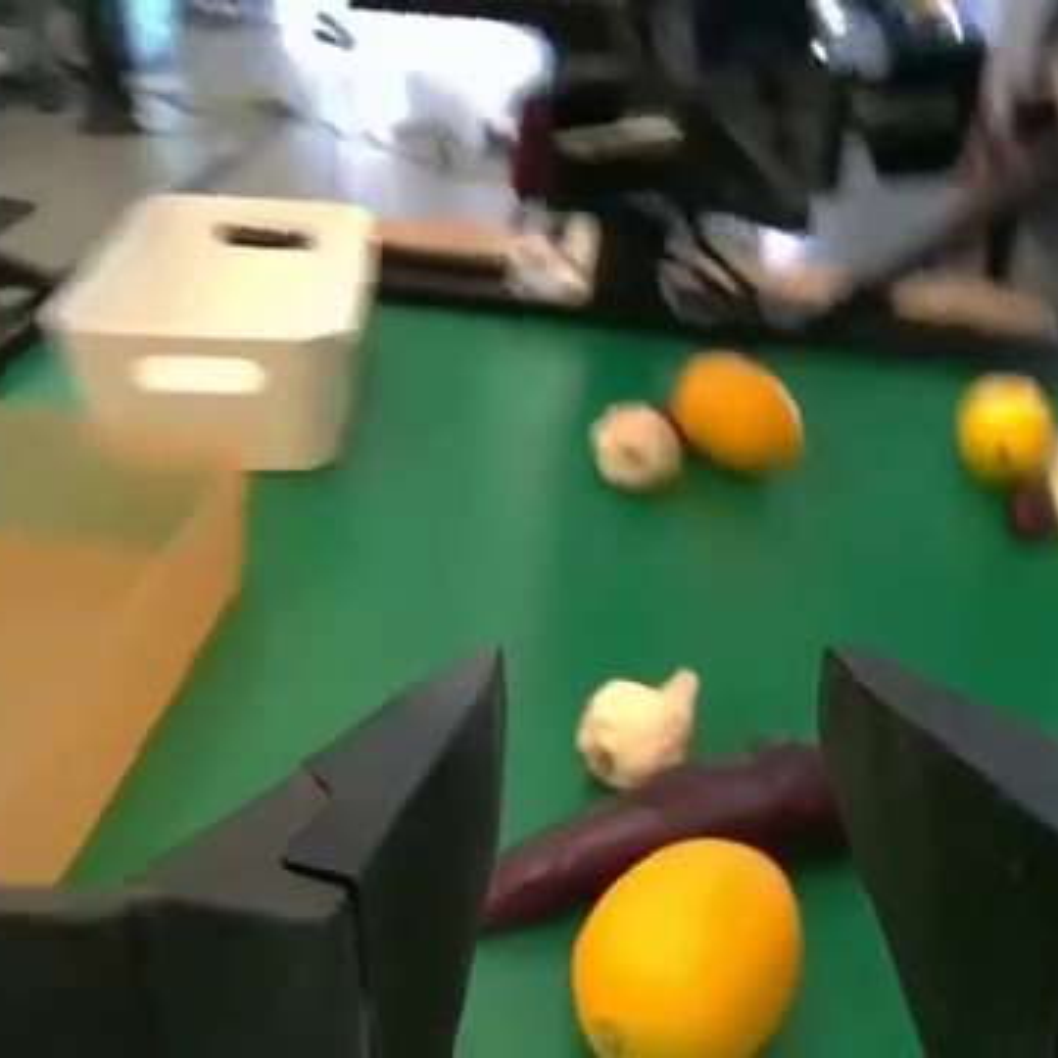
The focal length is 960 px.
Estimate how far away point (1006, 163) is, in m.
0.623
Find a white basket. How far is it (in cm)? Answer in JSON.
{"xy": [227, 348], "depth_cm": 45.6}
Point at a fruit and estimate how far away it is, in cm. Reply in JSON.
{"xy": [683, 959], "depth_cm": 25.2}
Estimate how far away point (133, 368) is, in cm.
46.0
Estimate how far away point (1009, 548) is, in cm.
50.6
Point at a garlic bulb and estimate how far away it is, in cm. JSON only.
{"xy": [639, 718], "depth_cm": 34.2}
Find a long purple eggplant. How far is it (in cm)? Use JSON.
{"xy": [750, 797], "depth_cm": 31.5}
